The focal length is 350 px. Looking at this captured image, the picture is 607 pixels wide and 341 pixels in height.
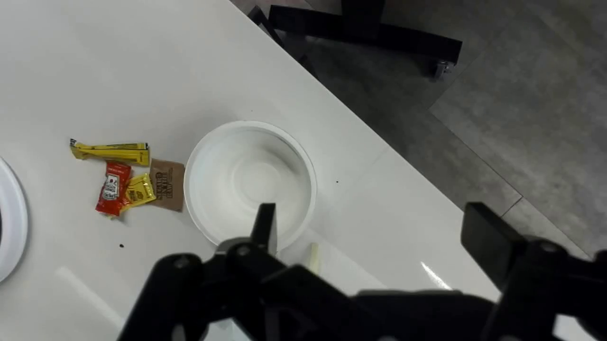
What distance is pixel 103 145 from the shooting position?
47.1 cm

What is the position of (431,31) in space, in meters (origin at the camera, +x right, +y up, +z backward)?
(0.442, 0.494, -1.216)

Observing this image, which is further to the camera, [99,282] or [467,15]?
[467,15]

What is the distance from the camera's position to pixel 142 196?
0.465 meters

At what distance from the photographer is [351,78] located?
1.264m

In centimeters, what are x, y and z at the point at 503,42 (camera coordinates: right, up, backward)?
(67.9, 44.6, -119.0)

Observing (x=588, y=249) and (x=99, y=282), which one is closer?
(x=99, y=282)

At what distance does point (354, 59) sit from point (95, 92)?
963 millimetres

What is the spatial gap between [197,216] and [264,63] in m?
0.204

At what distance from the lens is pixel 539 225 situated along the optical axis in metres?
1.227

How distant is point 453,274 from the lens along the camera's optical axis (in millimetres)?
429

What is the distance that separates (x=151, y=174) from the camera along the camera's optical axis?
46.6 centimetres

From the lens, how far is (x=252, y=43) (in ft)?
1.425

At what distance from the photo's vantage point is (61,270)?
1.629ft

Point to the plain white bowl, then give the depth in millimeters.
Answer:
[251,180], 448 millimeters

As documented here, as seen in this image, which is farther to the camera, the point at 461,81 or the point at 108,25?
the point at 461,81

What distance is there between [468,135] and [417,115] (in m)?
0.193

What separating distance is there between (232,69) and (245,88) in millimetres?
28
